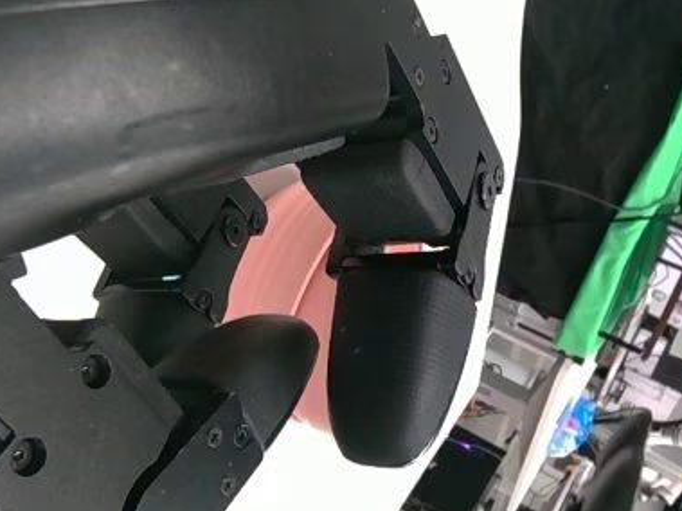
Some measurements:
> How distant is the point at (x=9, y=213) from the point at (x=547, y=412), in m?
Approximately 1.430 m
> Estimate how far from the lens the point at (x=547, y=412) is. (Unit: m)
Approximately 1.386 m
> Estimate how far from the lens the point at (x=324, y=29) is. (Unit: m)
Approximately 0.086 m
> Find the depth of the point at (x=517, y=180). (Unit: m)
Approximately 1.038 m
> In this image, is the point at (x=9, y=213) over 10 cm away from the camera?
No
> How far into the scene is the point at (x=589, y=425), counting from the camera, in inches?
Approximately 61.4 in
